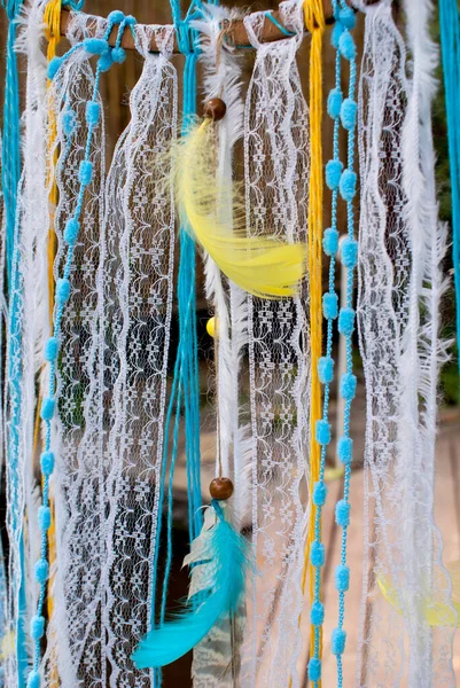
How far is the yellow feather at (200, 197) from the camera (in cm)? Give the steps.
Endpoints: (176, 144), (292, 296)
True size ~ 10.3 cm
Apparent size = sqrt((292 - 176)**2 + (296 - 144)**2) = 191 px
Focal length ~ 1900 px
Distance from the camera = focal length * true size / apparent size = 1900 * 10.3 / 191 = 102.5 cm
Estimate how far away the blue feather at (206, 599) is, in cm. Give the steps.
Endpoints: (222, 506), (138, 669)
True size ~ 10.0 cm
Apparent size = sqrt((222 - 138)**2 + (669 - 506)**2) = 183 px
Distance from the camera = focal length * true size / apparent size = 1900 * 10.0 / 183 = 103.8 cm
